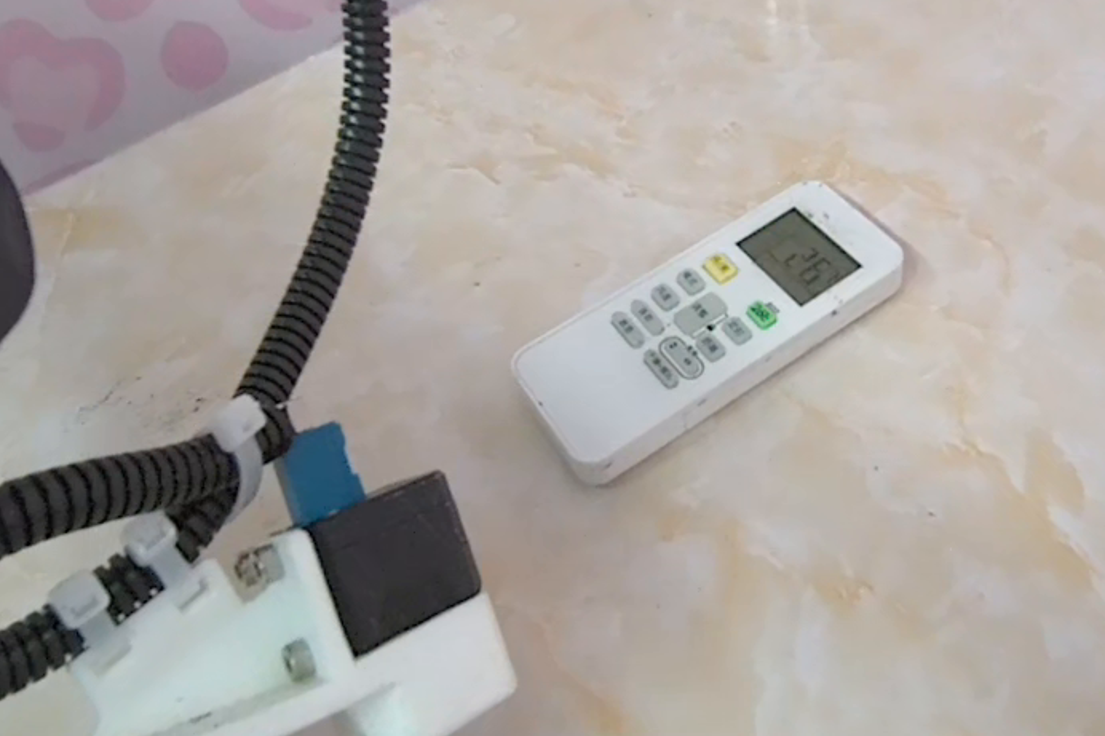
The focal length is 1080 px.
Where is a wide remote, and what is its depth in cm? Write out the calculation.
Pixel: (692, 334)
Edge pixels: (546, 427), (868, 219)
Size in pixels = √((868 − 546)² + (427 − 219)²) = 383 px
True size ≈ 13.0 cm
Depth = focal length × true size ÷ size in pixels = 1080 × 13.0 ÷ 383 = 36.7 cm
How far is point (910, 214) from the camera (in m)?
0.398
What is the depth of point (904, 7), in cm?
48.5
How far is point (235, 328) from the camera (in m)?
0.405
